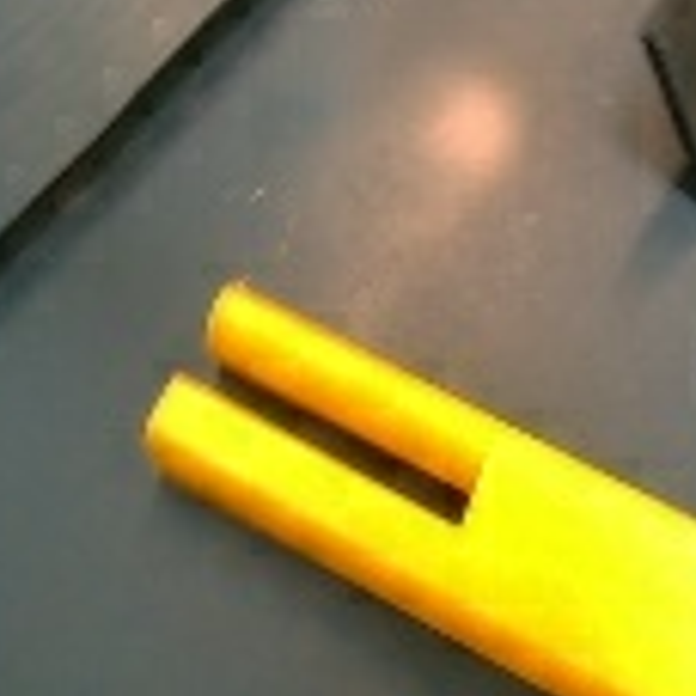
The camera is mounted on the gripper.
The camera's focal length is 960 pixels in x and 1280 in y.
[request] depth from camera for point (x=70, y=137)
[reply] Roughly 27.6cm from the viewpoint.
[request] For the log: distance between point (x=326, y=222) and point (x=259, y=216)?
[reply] They're about 1.9cm apart.
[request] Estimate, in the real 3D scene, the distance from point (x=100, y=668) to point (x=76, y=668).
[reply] Around 0.5cm.
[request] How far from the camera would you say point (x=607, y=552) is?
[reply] The camera is 20.5cm from point (x=607, y=552).
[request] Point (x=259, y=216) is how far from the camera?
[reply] It's 27.5cm away.
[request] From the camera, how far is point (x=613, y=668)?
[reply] Roughly 19.4cm from the viewpoint.
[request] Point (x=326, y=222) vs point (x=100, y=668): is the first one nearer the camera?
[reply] no
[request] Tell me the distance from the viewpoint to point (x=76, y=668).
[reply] That's 22.2cm.
